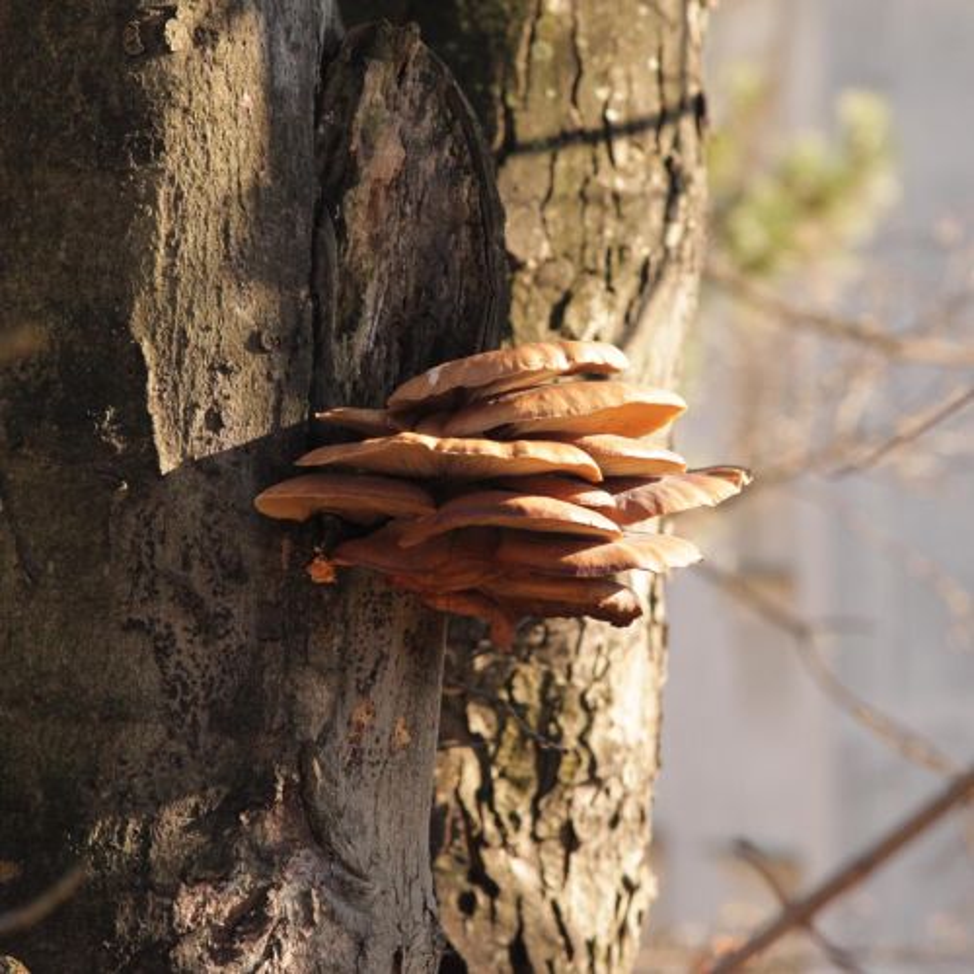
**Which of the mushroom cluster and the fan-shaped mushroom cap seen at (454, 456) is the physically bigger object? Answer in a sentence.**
Between the mushroom cluster and the fan-shaped mushroom cap seen at (454, 456), the physically larger object is the mushroom cluster.

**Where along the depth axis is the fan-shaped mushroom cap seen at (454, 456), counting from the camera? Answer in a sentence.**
The fan-shaped mushroom cap seen at (454, 456) is at a depth of 82.2 cm.

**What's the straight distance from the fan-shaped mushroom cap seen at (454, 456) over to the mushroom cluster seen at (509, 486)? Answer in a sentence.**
A string stretched from the fan-shaped mushroom cap seen at (454, 456) to the mushroom cluster seen at (509, 486) would measure 2.6 cm.

